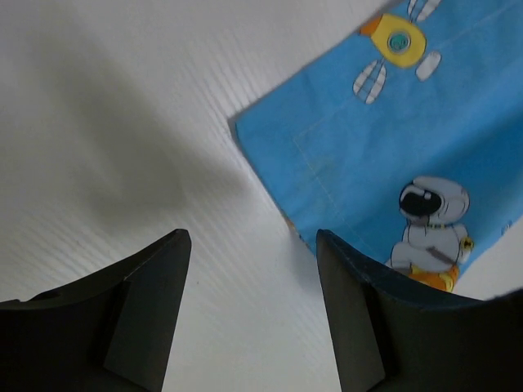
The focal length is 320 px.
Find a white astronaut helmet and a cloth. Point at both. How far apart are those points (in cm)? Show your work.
White astronaut helmet: pixel (438, 199), depth ≈ 19.3 cm
Cloth: pixel (387, 146), depth ≈ 18.4 cm
Gap in the image plane ≈ 4.6 cm
Depth gap = 19.3 - 18.4 = 0.9 cm
Total distance = √(gap in the image plane² + depth gap²) = √(4.6² + 0.9²) = 4.7 cm
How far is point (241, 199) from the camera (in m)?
0.173
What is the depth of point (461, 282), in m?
0.306
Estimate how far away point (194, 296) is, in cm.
18.3
